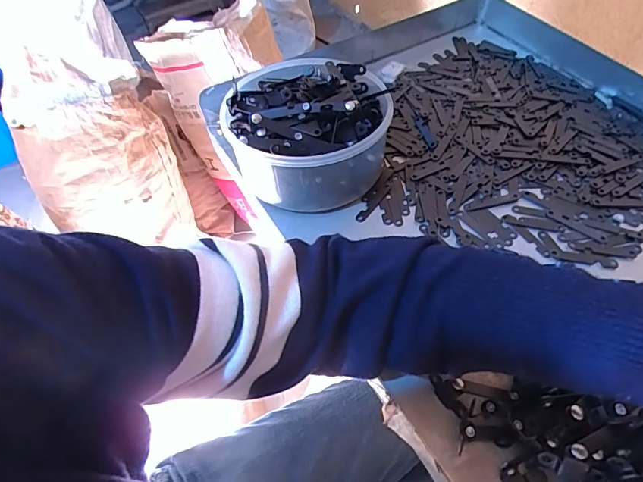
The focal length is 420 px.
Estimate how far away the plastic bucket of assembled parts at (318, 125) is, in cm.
39.3
